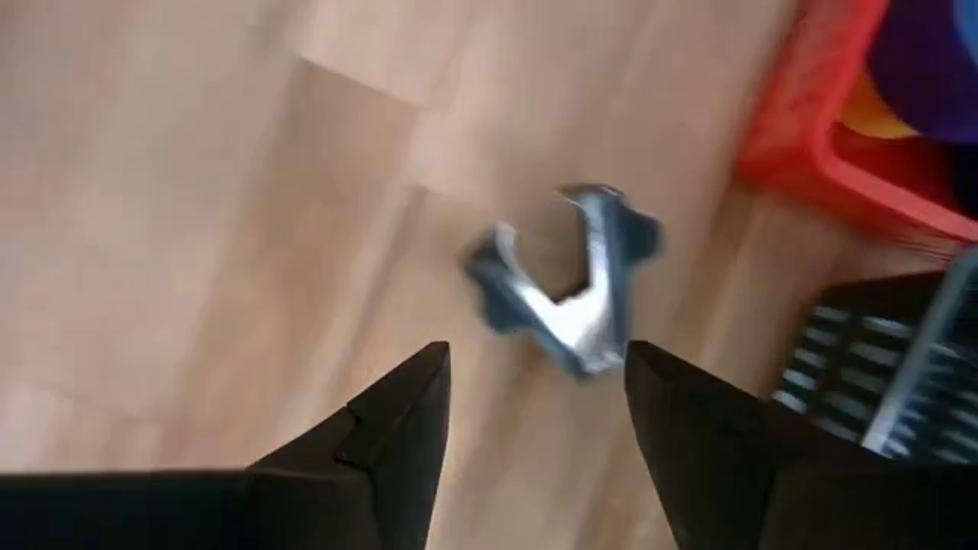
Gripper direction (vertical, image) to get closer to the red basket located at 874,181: up.
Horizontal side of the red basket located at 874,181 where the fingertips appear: left
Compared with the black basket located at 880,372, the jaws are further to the left in the image.
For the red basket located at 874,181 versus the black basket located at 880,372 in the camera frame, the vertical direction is up.
